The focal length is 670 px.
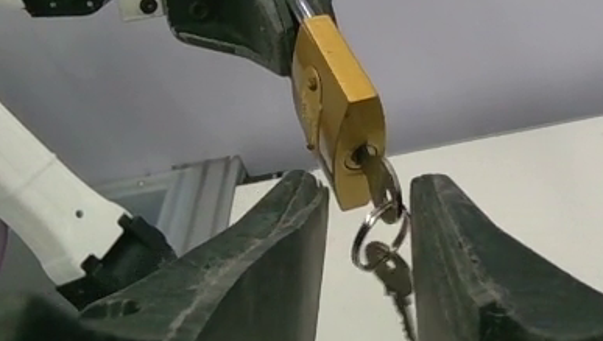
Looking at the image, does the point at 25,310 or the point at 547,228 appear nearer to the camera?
the point at 25,310

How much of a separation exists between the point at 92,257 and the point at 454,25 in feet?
1.48

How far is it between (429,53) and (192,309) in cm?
73.1

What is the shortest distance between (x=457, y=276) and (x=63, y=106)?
83.1cm

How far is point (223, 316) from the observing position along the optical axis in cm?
7.2

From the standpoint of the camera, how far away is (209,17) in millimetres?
228

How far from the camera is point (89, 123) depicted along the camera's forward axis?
0.87 meters

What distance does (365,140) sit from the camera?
0.480 ft

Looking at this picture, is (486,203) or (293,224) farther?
(486,203)

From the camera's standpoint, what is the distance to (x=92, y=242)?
0.57m

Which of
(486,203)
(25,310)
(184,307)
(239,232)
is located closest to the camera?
(25,310)

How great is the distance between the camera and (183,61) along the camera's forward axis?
0.80 metres

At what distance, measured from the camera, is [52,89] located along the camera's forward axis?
0.84 meters

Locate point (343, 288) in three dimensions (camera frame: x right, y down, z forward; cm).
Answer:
(4.3, 11.5, 67.3)

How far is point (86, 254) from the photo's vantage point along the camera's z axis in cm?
56.2

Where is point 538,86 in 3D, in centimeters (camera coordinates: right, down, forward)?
(29.1, -10.2, 79.3)

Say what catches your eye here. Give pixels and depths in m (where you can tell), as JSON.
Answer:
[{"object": "key ring", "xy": [380, 231]}, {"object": "padlock", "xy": [335, 106], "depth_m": 0.146}]

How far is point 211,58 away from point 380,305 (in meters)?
0.35
